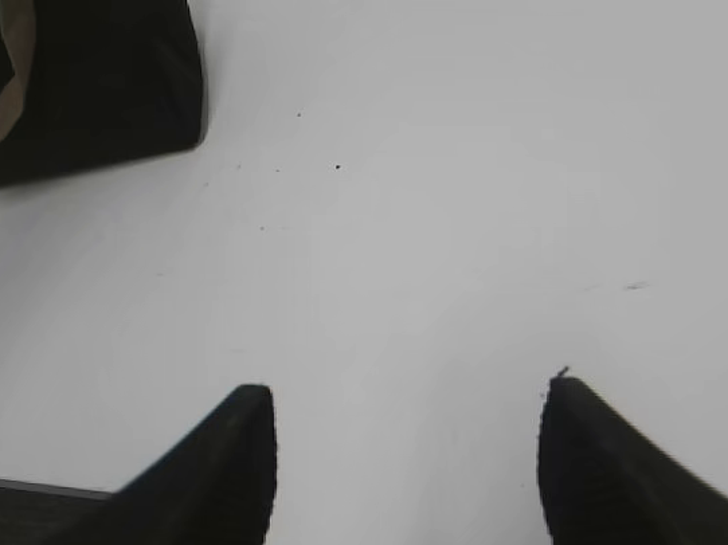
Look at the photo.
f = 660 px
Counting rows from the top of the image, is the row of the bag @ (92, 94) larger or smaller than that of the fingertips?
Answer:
smaller
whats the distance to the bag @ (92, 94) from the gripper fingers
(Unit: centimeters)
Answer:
41.7 centimeters
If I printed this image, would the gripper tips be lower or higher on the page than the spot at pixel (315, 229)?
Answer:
lower
